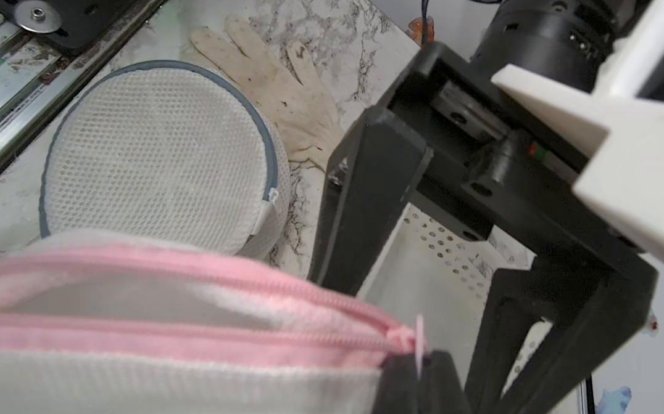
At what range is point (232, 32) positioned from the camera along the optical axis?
0.464 metres

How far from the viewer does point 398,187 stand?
116 millimetres

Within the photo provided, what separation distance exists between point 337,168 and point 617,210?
85 millimetres

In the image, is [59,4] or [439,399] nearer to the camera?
[439,399]

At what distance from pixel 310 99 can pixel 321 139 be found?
1.89 inches

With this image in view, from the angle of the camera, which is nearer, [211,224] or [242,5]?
[211,224]

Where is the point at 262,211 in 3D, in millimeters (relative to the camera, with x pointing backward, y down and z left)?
(-311, 0, 46)

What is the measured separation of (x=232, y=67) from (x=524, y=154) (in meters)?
0.393

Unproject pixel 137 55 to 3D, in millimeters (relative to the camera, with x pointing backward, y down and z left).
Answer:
(-411, -135, 177)

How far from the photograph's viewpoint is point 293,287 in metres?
0.106

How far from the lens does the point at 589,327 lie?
12.3 cm

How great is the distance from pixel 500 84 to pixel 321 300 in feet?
0.250

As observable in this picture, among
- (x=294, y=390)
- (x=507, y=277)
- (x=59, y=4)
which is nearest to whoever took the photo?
(x=294, y=390)

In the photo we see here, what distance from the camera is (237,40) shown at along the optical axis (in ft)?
1.522

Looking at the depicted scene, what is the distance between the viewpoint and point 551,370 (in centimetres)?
13.1

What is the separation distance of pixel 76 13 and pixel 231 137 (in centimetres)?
18.8

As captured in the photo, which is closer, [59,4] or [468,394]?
[468,394]

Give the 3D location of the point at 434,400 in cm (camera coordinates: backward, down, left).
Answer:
(-8.1, 3.3, -2.0)

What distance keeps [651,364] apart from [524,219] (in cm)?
64.3

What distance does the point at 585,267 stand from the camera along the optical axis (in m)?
0.123

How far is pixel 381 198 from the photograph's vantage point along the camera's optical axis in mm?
116

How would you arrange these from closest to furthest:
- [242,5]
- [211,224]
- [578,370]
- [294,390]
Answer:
[294,390], [578,370], [211,224], [242,5]

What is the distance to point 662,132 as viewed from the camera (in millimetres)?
59
